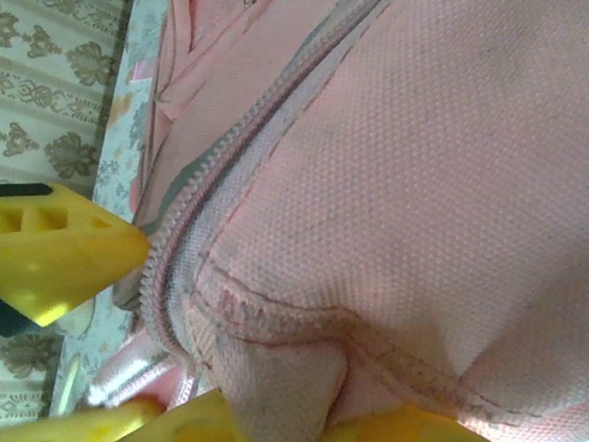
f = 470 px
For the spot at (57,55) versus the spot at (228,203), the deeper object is the spot at (57,55).
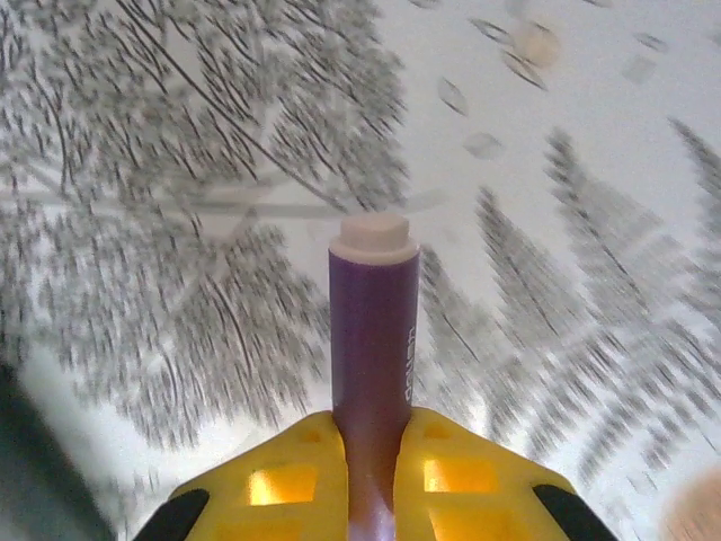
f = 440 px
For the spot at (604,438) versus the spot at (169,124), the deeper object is the spot at (604,438).
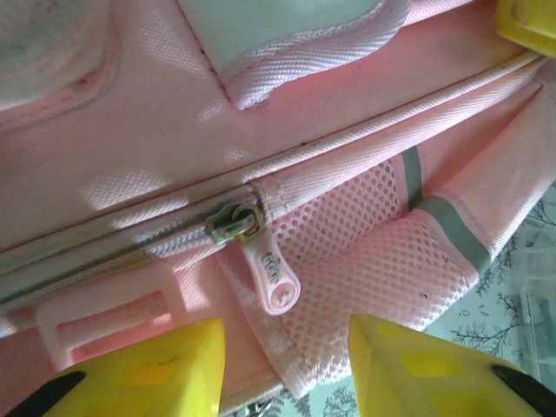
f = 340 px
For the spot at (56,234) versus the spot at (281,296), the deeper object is the spot at (281,296).
